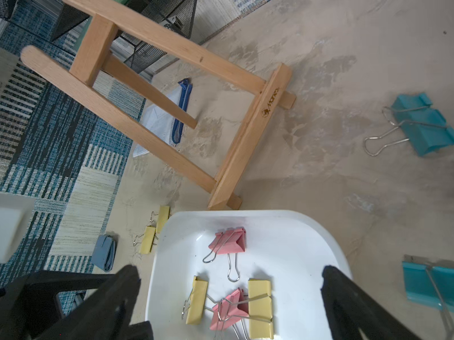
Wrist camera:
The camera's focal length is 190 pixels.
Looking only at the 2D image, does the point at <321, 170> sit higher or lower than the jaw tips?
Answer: In the 2D image, the point at <321, 170> appears higher than the jaw tips.
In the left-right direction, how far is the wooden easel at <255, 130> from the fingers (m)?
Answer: That's 0.03 metres to the right.
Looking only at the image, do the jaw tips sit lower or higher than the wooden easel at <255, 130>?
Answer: The jaw tips are lower in the image.
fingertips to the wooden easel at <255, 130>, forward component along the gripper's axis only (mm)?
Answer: 169 millimetres forward.
